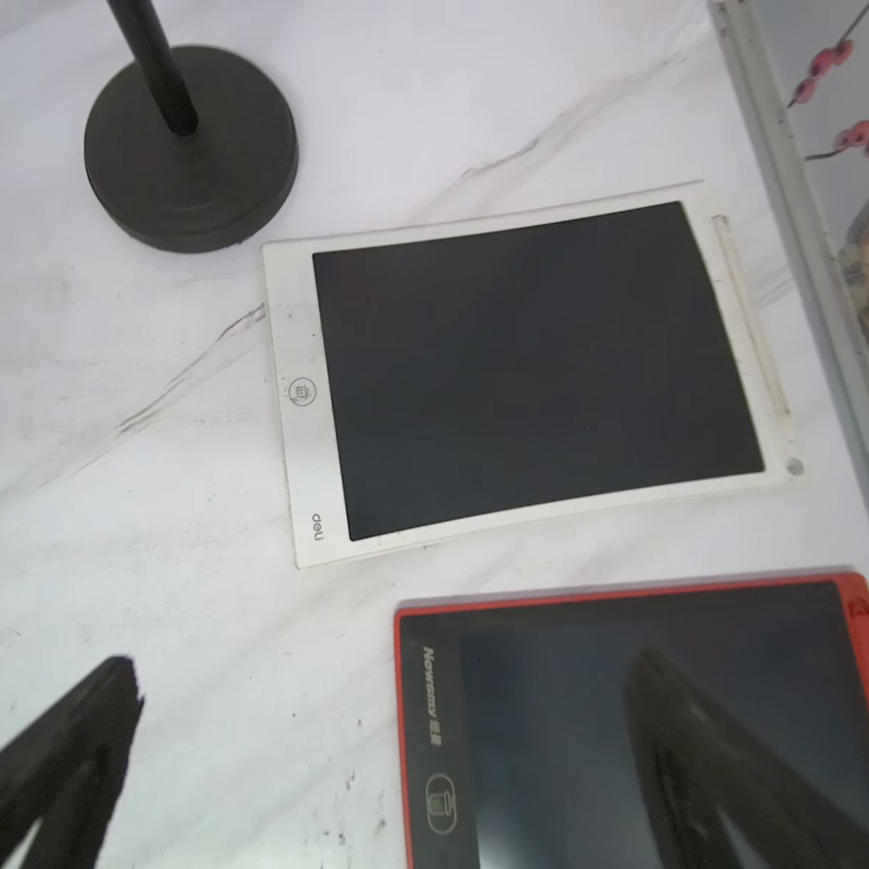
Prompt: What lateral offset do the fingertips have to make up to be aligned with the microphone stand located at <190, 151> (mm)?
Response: My estimate is 99 millimeters to the left.

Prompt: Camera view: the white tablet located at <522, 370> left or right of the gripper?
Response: I'd say right.

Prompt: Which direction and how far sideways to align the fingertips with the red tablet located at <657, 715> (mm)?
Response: From here, 50 millimeters to the right.

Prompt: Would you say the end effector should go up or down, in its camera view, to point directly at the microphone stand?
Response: Up.

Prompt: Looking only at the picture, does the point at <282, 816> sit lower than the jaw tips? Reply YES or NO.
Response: YES.

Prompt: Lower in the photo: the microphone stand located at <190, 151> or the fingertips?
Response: In the photo, the fingertips appear lower than the microphone stand located at <190, 151>.

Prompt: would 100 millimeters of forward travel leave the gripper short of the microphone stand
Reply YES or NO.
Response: YES

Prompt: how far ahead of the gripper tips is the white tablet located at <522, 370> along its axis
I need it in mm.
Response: 174 millimeters along the approach axis.

